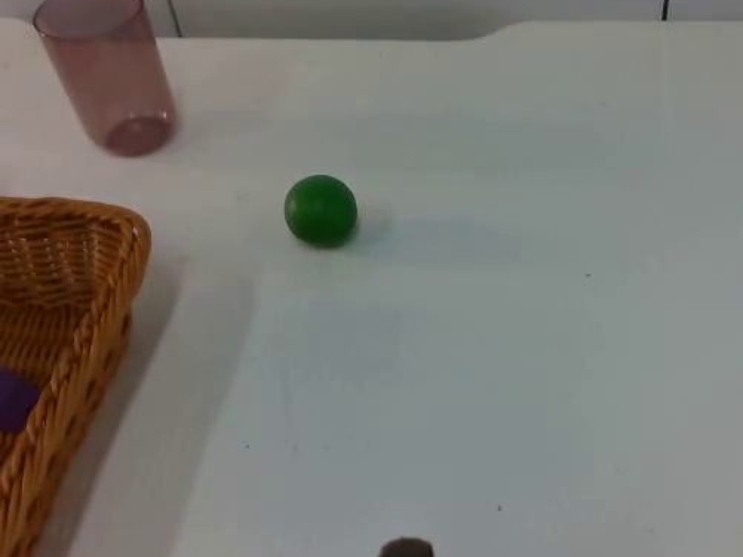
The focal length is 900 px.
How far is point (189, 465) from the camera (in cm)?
47.5
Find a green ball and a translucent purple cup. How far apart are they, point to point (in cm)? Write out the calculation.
Green ball: at (322, 212), depth ≈ 55.1 cm
Translucent purple cup: at (107, 65), depth ≈ 59.6 cm
Offset in the image plane ≈ 17.9 cm
Depth offset = 59.6 − 55.1 = 4.5 cm
Total distance = √(offset in the image plane² + depth offset²) = √(17.9² + 4.5²) = 18.5 cm
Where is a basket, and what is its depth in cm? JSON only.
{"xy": [76, 274], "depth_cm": 53.4}
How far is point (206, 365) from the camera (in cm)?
52.1
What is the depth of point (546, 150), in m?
0.65
